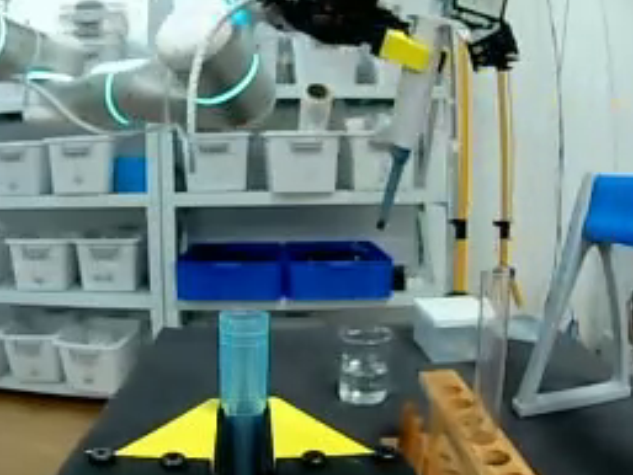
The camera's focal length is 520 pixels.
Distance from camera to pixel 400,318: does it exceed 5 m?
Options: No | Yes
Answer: No
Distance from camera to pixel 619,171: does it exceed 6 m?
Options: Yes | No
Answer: No
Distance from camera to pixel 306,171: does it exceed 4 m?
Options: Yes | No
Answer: No
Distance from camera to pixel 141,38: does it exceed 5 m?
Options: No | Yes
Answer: No
